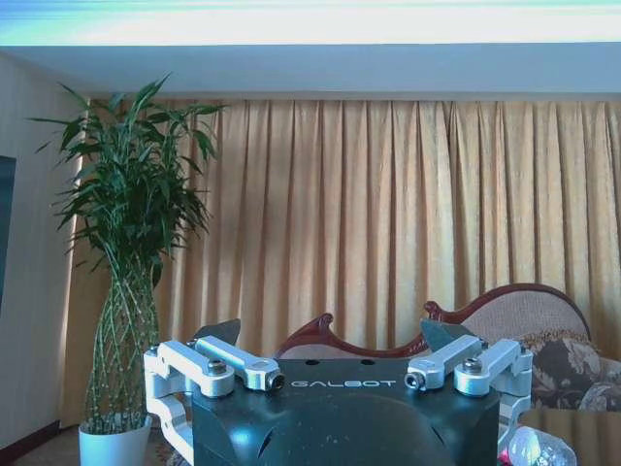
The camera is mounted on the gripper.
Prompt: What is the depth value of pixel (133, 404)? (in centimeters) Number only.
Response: 192

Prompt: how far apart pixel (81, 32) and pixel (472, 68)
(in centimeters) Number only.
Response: 212

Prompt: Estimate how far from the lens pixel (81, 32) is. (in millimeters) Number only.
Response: 1990

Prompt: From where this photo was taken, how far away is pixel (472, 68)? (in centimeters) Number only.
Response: 214

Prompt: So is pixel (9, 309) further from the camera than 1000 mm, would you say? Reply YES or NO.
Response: YES

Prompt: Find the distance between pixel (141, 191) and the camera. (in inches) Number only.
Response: 75

